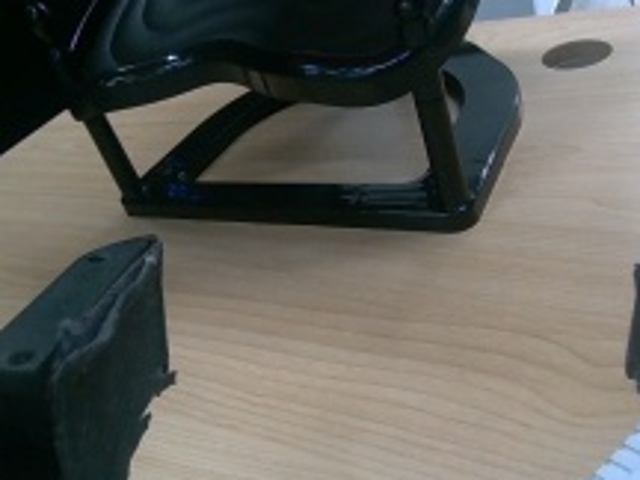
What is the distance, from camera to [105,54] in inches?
16.89

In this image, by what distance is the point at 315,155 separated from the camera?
1.523 ft

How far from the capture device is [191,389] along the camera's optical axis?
316 mm

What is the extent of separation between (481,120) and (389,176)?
69mm

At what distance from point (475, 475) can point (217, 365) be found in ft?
0.467

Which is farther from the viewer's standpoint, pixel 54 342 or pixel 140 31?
pixel 140 31

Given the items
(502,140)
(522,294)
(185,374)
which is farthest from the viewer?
(502,140)

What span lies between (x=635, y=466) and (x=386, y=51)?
0.216 m

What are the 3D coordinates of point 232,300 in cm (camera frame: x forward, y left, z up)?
(36.2, 4.8, -3.4)

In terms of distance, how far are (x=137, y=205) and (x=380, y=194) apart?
0.189 metres

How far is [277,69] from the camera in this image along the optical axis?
32.5 centimetres

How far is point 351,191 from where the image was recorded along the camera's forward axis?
390mm

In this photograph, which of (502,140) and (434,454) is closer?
(434,454)

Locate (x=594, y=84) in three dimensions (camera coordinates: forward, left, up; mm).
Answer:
(426, -185, 105)

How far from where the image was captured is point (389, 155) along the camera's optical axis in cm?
43.2

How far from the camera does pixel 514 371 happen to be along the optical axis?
26.5cm

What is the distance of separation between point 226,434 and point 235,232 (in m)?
0.159

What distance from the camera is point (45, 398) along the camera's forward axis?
65mm

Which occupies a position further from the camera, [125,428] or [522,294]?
[522,294]

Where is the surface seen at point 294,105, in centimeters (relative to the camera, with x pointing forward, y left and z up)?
(54.6, 2.1, 11.4)

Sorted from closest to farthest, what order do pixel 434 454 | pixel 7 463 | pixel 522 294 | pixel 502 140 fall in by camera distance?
pixel 7 463 < pixel 434 454 < pixel 522 294 < pixel 502 140

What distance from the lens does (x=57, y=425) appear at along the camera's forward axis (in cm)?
6.7

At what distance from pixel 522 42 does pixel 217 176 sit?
10.39 inches
